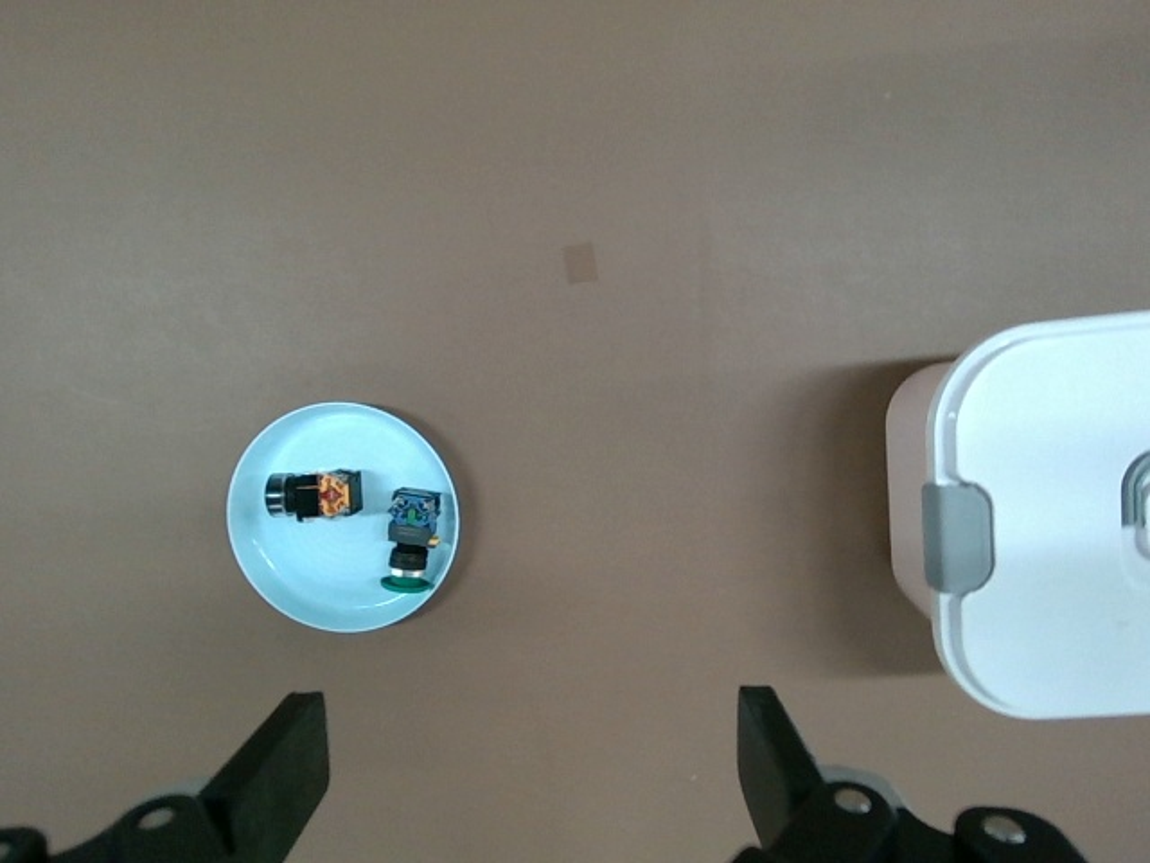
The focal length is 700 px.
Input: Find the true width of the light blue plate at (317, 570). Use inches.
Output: Roughly 7.3 inches.
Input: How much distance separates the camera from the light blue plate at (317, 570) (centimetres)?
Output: Roughly 57.3 centimetres.
